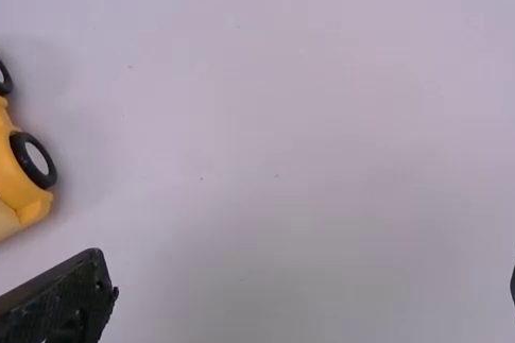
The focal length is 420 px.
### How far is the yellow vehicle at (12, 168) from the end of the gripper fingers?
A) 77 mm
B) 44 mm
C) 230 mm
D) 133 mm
D

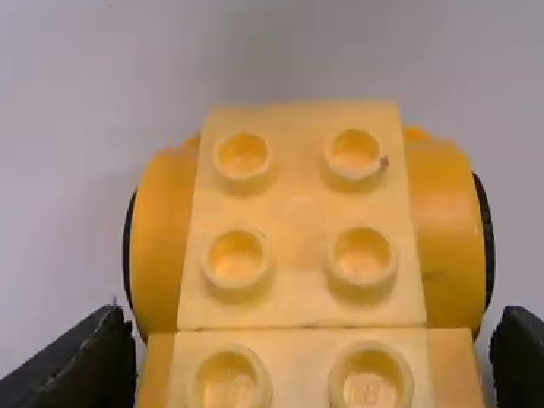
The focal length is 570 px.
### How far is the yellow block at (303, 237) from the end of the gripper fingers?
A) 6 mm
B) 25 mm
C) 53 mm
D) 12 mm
B

